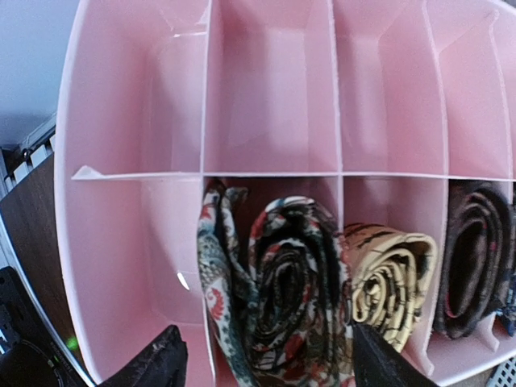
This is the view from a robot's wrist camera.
Along where the gripper points, the separation between its tips and the pink compartment tray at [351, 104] is 12.7 cm.
Along its own axes, the gripper should go toward the pink compartment tray by 5.8 cm to the right and 7.4 cm up.
